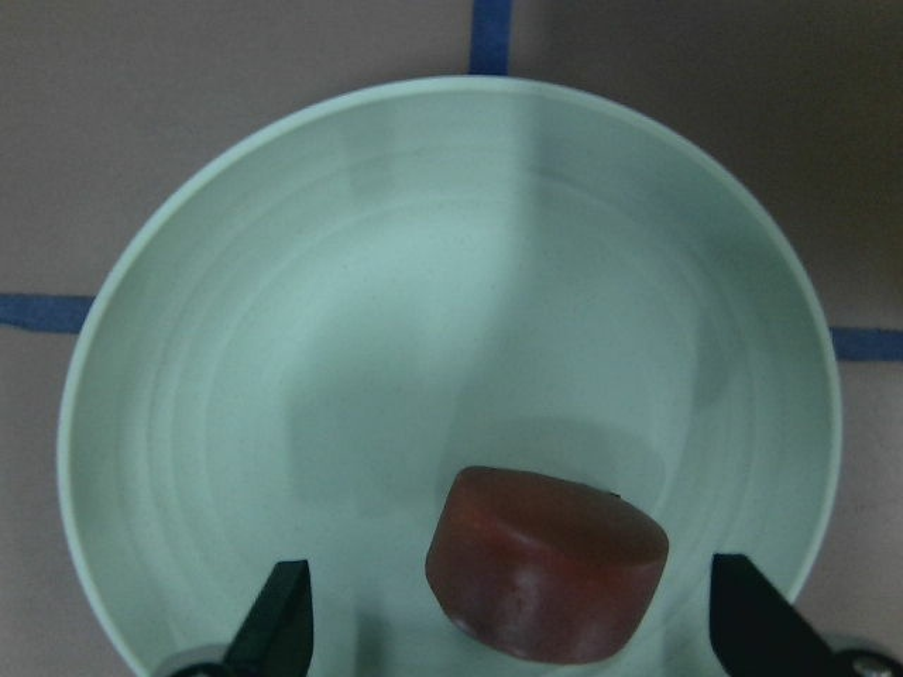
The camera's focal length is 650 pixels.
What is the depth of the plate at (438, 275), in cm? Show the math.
True span ≈ 18.7 cm
Edges: (68, 377), (835, 377)
Span in the image = 835 - 68 = 767 px
Depth = focal length * true span / span in the image = 650 * 18.7 / 767 = 15.8 cm
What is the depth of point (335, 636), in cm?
19.4
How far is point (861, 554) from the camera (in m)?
0.210
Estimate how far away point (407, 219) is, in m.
0.165
